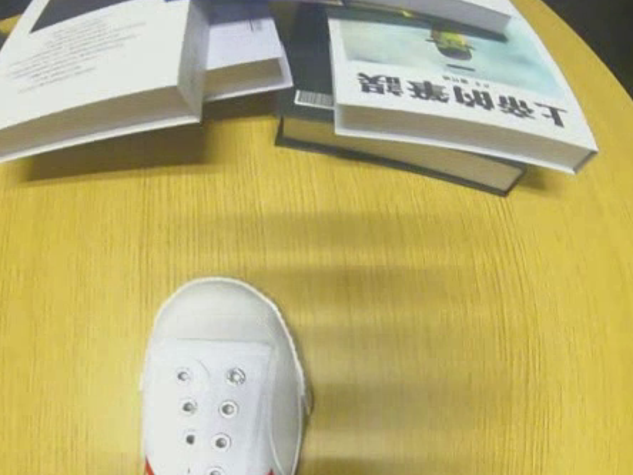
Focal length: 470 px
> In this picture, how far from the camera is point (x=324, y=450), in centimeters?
25.4 cm.
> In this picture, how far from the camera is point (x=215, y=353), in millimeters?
230 mm.
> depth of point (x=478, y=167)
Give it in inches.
12.3 in.
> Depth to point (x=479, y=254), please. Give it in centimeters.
31.3 cm.
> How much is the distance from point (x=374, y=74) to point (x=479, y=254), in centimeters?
14.8 cm.
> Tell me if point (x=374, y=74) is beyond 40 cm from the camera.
No.
